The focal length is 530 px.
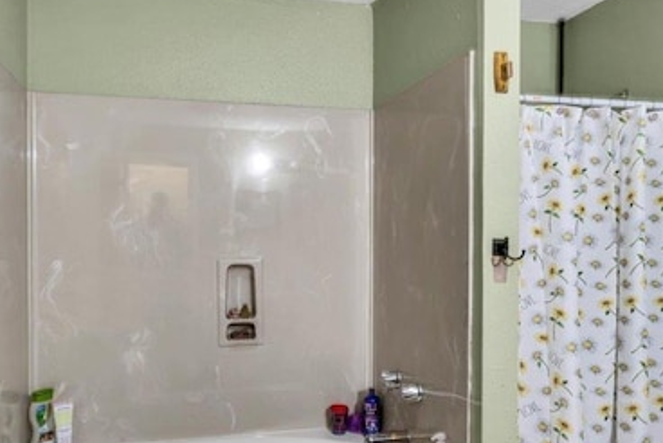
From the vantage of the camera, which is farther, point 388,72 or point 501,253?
point 388,72

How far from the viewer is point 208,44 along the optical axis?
214 centimetres

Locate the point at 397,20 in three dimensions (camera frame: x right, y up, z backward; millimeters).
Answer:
(245, 761, -2090)

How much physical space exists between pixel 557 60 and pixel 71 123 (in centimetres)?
213

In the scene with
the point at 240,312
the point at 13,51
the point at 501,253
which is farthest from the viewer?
the point at 240,312

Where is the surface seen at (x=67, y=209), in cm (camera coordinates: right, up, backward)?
(-101, 4, -199)

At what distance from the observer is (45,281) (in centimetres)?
196

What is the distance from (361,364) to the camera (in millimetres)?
2291

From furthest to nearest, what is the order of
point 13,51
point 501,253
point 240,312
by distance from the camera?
point 240,312
point 13,51
point 501,253

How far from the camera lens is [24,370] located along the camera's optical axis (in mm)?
1859

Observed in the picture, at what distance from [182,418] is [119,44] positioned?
58.8 inches

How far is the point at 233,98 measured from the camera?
2.17m

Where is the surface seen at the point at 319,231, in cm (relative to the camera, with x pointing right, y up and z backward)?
(-5, -5, -227)

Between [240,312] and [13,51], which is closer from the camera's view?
[13,51]

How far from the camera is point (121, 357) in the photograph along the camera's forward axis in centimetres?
202

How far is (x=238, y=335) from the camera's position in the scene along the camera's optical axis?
2161mm

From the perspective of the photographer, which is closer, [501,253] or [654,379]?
[501,253]

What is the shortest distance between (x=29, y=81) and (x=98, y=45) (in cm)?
29

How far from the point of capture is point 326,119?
2.28m

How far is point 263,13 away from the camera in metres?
2.20

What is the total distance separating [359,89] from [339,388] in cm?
128

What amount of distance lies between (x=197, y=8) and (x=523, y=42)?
1445mm

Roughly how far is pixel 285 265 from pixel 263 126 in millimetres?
580
